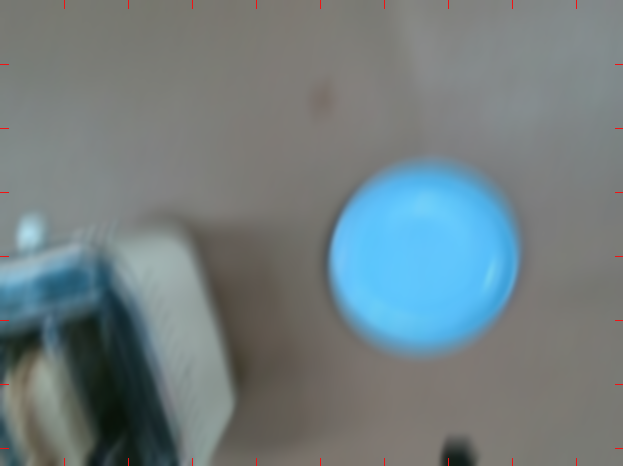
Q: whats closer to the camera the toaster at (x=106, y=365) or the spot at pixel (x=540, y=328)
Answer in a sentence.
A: Comparing how far the toaster at (x=106, y=365) and the spot at pixel (x=540, y=328) are from the camera, the nearer is the toaster at (x=106, y=365).
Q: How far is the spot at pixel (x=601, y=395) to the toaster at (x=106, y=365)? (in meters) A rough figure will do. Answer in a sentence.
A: distance from the spot at pixel (x=601, y=395) to the toaster at (x=106, y=365) is roughly 0.53 m
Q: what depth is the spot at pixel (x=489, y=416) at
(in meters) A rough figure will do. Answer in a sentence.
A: The depth of the spot at pixel (x=489, y=416) is 0.57 m.
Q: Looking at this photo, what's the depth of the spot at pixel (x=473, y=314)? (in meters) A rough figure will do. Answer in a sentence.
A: Looking through the camera, the spot at pixel (x=473, y=314) is about 0.54 m away.
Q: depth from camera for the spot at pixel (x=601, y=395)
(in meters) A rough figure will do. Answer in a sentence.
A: The image puts the spot at pixel (x=601, y=395) at a depth of 0.56 m.
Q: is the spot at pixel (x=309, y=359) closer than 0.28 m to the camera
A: no
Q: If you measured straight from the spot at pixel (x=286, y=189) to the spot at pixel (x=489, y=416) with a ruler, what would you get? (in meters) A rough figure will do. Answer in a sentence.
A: The distance of the spot at pixel (x=286, y=189) from the spot at pixel (x=489, y=416) is about 0.35 m.
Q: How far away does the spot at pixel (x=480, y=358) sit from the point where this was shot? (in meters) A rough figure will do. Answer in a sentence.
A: The camera sees the spot at pixel (x=480, y=358) at a depth of 0.56 m.
